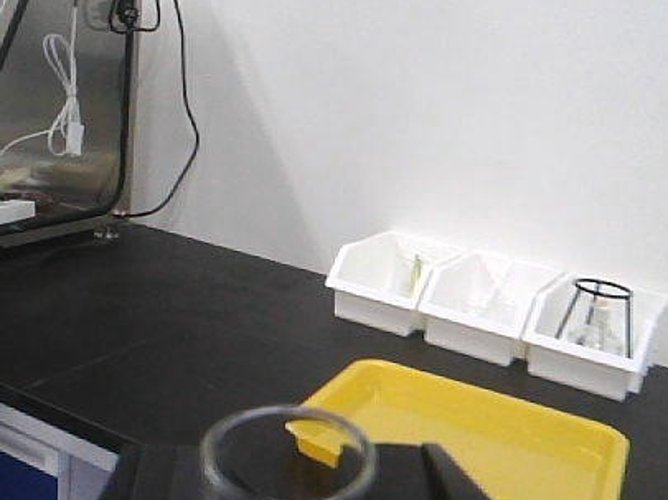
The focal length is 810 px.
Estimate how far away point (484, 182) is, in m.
1.35
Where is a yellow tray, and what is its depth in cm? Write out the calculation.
Location: (550, 464)
Edges: (314, 394), (619, 496)
Size in pixels = √((619 - 314)² + (496 - 394)²) = 322 px
Physical size ≈ 33.0 cm
Depth = focal length × physical size / size in pixels = 810 × 33.0 / 322 = 83.0 cm
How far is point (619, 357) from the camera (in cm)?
108.3
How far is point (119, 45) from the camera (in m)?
1.50
